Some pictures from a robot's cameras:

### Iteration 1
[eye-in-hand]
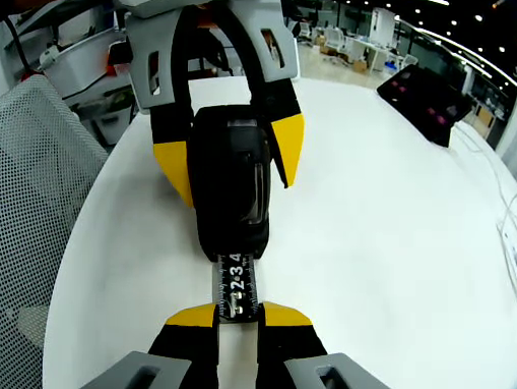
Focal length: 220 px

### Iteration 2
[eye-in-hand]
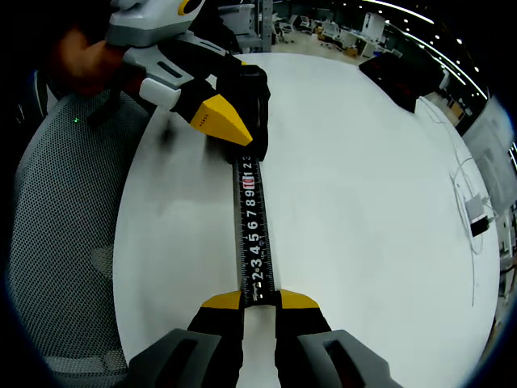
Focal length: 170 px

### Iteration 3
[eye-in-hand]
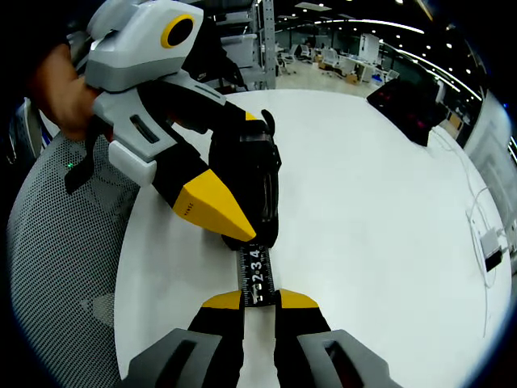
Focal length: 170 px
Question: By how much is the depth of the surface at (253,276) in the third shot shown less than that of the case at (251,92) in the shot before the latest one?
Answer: 22 mm

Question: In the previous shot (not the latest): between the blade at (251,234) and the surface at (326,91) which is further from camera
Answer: the surface at (326,91)

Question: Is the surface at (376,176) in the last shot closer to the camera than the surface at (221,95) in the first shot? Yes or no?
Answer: yes

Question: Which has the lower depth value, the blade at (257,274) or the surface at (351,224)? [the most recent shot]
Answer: the blade at (257,274)

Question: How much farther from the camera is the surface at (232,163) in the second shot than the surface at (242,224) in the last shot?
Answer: 62 mm

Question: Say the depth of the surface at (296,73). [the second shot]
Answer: around 252 mm

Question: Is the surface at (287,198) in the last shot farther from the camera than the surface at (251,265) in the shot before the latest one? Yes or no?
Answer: yes

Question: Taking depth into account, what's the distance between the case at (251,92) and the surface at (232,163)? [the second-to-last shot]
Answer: around 72 mm

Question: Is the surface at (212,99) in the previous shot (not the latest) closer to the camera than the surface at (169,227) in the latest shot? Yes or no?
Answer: yes

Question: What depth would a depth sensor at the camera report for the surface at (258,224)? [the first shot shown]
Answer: around 129 mm

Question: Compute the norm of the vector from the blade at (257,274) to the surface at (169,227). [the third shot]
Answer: around 105 mm

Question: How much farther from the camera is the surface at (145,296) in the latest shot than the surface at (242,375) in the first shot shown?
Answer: 26 mm

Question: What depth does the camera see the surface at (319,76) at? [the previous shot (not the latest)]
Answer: around 244 mm

